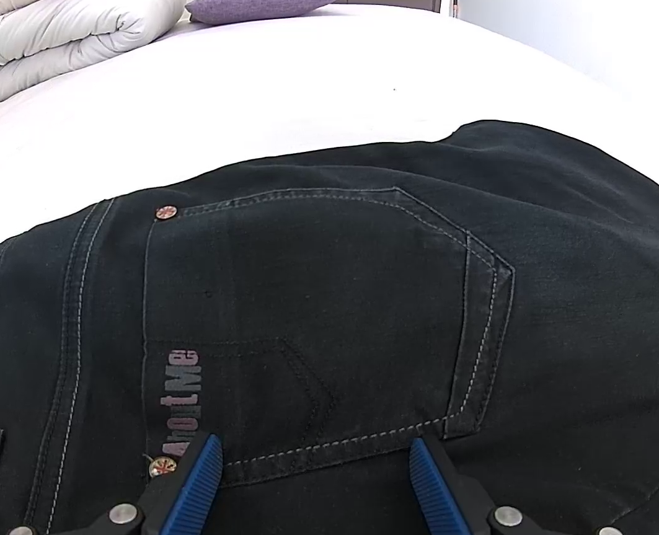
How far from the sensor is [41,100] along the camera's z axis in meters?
0.458

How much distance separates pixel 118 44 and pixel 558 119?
76.8 centimetres

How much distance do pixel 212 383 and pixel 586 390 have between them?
139mm

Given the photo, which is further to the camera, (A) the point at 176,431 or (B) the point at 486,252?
(B) the point at 486,252

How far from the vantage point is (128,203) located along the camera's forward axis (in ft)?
0.527

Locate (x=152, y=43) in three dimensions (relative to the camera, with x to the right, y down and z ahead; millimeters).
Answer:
(-356, -497, 640)

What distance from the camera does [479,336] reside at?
126 mm

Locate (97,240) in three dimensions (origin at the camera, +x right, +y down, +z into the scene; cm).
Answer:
(-10.2, -1.6, 14.6)

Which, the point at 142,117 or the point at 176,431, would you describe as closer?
the point at 176,431

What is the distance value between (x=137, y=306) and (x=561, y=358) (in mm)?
164

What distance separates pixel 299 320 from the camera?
0.130 m

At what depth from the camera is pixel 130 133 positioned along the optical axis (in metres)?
0.282

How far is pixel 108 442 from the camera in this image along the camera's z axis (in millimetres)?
104

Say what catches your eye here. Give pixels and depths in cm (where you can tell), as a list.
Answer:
- black denim pants (314,310): 13.2 cm
- white sheeted bed (252,80): 36.0 cm
- rolled beige quilt (59,30)

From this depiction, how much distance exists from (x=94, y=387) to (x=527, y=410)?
15.7 centimetres

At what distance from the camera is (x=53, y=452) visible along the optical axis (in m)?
0.100

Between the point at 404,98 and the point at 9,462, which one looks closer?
the point at 9,462

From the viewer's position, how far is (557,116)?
33.9 centimetres
